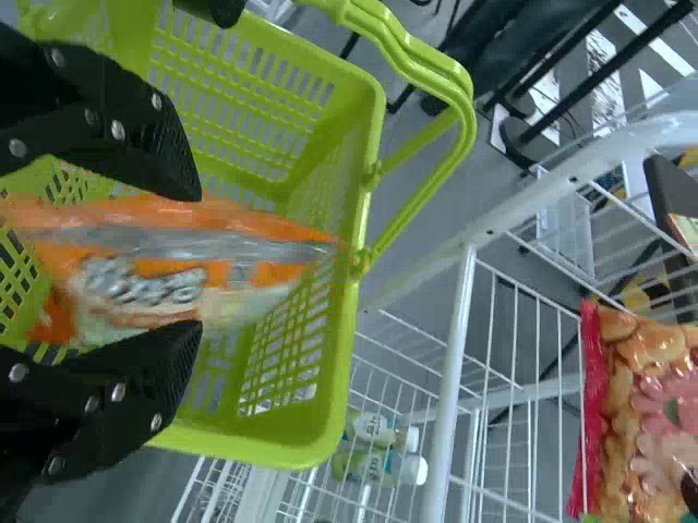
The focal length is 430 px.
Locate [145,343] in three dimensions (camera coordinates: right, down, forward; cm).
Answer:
(-6.9, 2.8, 14.3)

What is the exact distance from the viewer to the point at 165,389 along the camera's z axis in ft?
0.47

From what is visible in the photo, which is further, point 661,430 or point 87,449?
point 661,430

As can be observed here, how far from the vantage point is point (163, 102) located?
5.12 inches

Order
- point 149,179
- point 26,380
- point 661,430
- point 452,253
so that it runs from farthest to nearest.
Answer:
point 452,253 > point 661,430 > point 149,179 > point 26,380

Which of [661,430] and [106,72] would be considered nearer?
[106,72]

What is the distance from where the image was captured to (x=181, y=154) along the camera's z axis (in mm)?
143

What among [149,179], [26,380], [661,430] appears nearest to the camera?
[26,380]

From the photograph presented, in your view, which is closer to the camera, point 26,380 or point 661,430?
point 26,380

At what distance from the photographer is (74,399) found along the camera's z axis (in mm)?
107

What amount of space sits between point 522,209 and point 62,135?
0.925 feet

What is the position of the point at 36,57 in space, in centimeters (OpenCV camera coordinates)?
(-6.9, -4.4, 9.3)

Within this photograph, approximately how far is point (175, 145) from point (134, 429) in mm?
90

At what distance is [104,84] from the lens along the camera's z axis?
0.11 metres

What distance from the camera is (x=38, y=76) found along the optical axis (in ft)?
0.32

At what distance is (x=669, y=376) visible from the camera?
0.30m

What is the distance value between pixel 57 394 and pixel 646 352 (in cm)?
35.5

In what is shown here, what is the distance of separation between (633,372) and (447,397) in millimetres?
145

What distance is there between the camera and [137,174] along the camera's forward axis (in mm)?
134

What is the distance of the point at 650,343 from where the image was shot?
31.3cm

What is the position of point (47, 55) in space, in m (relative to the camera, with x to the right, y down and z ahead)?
(-0.065, -0.044, 0.091)

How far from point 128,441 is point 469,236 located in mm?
280

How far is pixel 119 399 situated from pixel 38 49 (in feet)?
0.30
